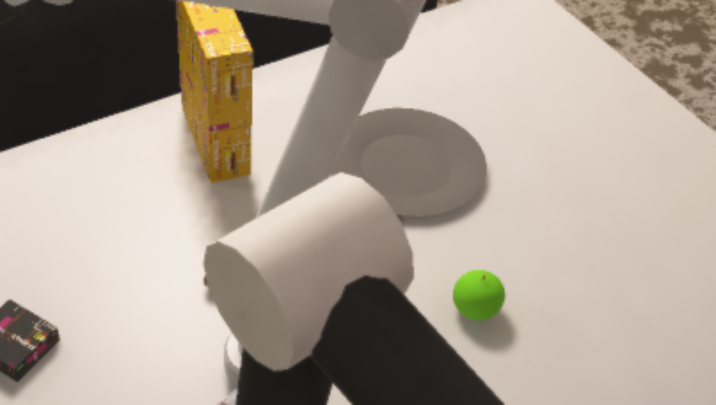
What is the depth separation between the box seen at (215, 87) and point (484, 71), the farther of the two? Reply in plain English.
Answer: The difference in camera distance, point (484, 71) minus the box seen at (215, 87), is 34 centimeters.
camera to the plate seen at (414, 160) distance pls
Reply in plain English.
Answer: The plate seen at (414, 160) appears at a camera distance of 145 centimeters.
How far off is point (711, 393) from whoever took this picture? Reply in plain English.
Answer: Seen from the camera, point (711, 393) lies at a depth of 122 centimeters.
